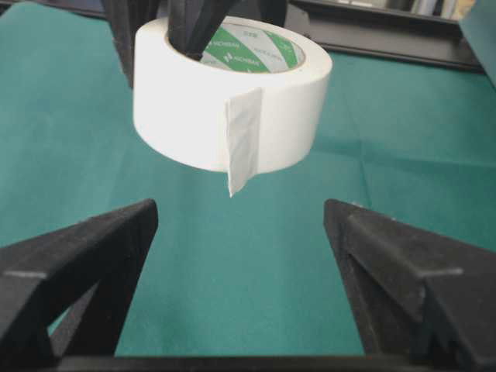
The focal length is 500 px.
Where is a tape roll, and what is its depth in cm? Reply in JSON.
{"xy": [236, 112], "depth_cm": 22.1}
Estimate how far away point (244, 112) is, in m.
0.225
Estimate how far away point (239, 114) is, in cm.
22.3
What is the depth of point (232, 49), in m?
0.298
